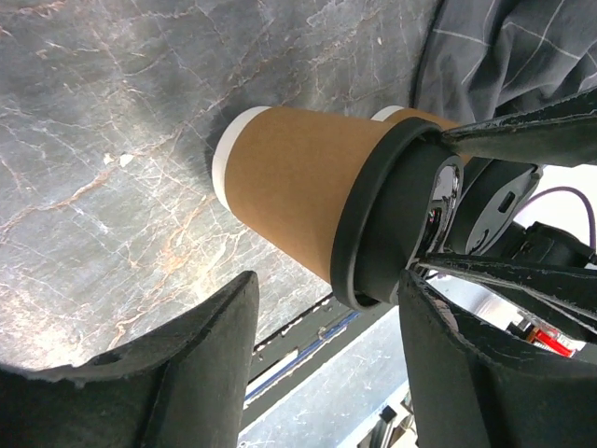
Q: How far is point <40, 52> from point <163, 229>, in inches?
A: 3.9 inches
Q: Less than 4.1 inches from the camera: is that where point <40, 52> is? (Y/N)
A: N
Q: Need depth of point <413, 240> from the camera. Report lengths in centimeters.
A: 14.1 centimeters
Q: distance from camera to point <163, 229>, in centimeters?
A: 22.2 centimeters
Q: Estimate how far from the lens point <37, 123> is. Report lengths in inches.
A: 6.2 inches
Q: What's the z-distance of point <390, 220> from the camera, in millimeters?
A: 143 millimeters
